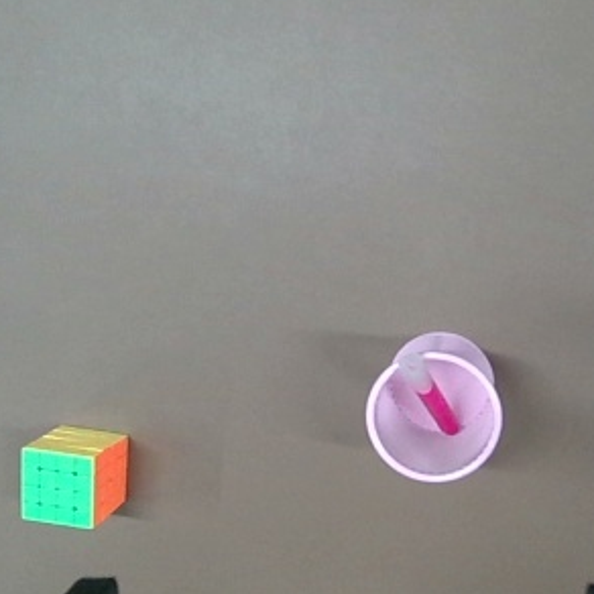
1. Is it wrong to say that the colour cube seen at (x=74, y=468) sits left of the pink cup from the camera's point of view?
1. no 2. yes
1
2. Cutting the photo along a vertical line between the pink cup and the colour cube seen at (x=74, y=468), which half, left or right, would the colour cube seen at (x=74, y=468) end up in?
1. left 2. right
1
